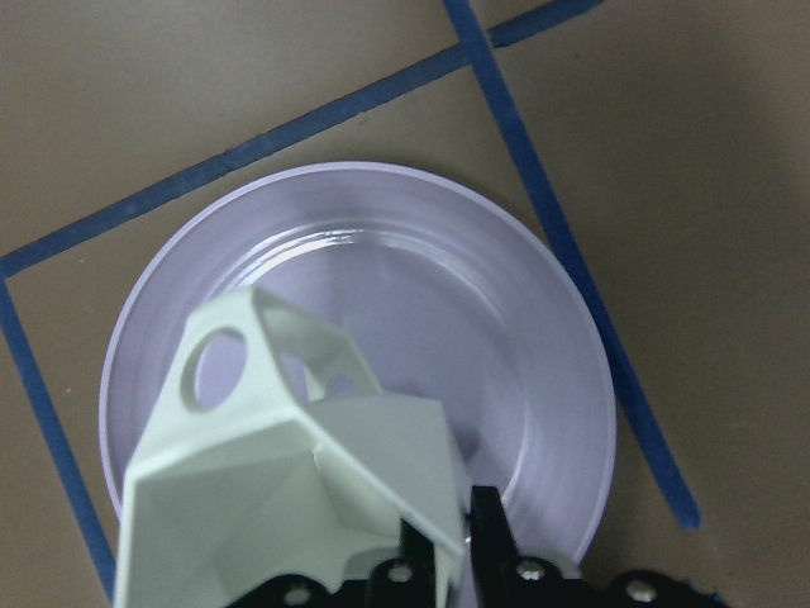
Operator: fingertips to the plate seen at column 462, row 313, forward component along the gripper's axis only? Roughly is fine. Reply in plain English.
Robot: The along-axis distance from the fingertips to the plate seen at column 462, row 313 works out to 8 centimetres.
